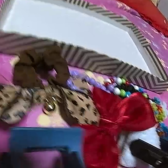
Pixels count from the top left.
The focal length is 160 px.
1. Estimate, in the real 3D scene, the distance from the leopard-print bow located at [13, 102] to the brown scrunchie located at [36, 66]. (in millimetres)
56 mm.
2. Am I right that the leopard-print bow located at [13, 102] is closer to the camera than the brown scrunchie located at [36, 66], or not? Return a boolean.
True
3. Between the surface at [49, 119] and the surface at [63, 39], how far is it, in millimetres?
155 mm.
4. Ranking the surface at [128, 50] and the surface at [91, 47] by distance from the camera, which comes out farther?
The surface at [128, 50].
